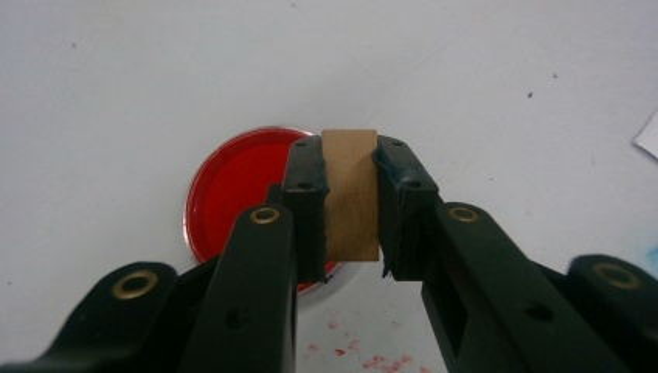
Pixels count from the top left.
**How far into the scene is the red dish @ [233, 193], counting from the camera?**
~0.155 metres

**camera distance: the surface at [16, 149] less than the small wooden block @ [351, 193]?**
No

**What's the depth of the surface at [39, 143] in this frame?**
~0.178 metres

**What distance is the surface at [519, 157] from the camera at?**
~0.164 metres

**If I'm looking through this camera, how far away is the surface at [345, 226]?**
~0.103 metres

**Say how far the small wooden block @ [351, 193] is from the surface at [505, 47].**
~0.140 metres

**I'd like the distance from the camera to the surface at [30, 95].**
~0.186 metres

